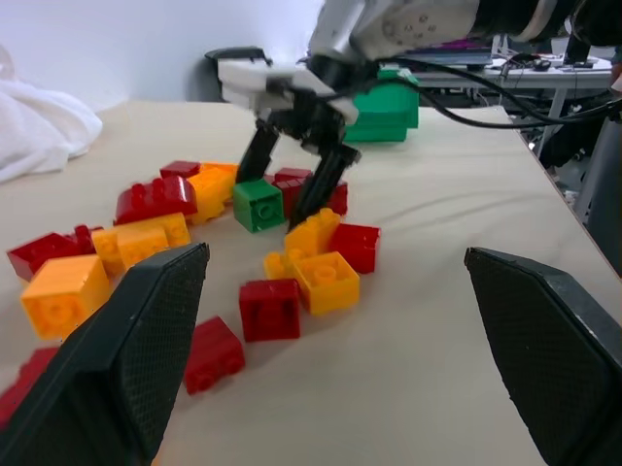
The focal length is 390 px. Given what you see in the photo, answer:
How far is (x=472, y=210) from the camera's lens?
340mm

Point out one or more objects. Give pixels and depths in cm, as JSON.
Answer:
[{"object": "green block", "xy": [258, 204], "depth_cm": 30.7}]

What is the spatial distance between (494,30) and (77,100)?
1.787ft

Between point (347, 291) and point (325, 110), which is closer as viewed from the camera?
point (347, 291)

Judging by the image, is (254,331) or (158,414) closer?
(158,414)

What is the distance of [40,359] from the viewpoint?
17.3cm

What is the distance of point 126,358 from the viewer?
0.060m

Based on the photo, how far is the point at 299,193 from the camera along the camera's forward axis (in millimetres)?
301

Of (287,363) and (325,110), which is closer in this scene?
(287,363)

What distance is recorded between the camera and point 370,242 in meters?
0.254

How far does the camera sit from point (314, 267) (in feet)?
0.755

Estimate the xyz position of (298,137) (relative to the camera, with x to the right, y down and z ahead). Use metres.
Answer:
(-0.008, -0.073, 0.287)

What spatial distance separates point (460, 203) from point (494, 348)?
286mm

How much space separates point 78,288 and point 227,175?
16.6cm

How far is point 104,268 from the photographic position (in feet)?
0.845

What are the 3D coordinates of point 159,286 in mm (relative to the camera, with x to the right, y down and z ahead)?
(-28, 10, 72)

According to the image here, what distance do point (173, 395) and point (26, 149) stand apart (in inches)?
21.21

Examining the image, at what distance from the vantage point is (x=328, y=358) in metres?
0.199
